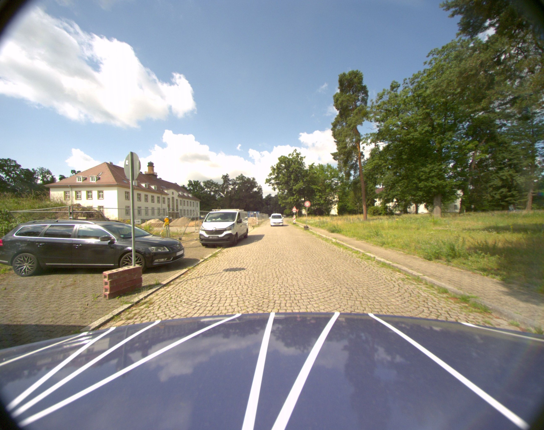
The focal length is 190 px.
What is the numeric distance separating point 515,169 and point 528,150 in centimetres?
507

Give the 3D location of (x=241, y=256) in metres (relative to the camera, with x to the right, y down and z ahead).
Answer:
(-1.34, 1.63, 8.00)

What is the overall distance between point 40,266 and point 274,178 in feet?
158

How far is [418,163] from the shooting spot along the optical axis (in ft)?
108

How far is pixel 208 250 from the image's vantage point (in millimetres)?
9812

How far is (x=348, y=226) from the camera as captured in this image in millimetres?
18698

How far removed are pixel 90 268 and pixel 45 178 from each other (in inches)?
3888

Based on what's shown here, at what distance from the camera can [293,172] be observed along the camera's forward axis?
170 ft

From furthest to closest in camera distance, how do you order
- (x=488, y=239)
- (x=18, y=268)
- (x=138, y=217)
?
(x=138, y=217), (x=488, y=239), (x=18, y=268)

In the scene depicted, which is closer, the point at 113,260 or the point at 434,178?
the point at 113,260

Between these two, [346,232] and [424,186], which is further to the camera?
[424,186]

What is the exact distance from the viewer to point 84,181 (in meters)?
46.5

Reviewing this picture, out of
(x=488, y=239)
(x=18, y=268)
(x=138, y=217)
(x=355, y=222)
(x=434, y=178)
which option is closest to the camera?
(x=18, y=268)

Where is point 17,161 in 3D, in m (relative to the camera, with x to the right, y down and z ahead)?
(-75.15, -16.43, 56.19)

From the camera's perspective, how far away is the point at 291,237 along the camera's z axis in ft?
44.6

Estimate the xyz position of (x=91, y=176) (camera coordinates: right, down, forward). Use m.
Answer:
(-44.26, -9.80, 46.49)

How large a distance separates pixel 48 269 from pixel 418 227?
65.7 ft

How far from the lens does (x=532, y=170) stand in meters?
50.6

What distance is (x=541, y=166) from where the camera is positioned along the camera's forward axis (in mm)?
48553

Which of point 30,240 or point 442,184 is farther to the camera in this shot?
point 442,184

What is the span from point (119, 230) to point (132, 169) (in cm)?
321

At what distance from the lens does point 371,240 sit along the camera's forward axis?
988 cm

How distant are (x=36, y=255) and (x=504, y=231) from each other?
21.3 meters
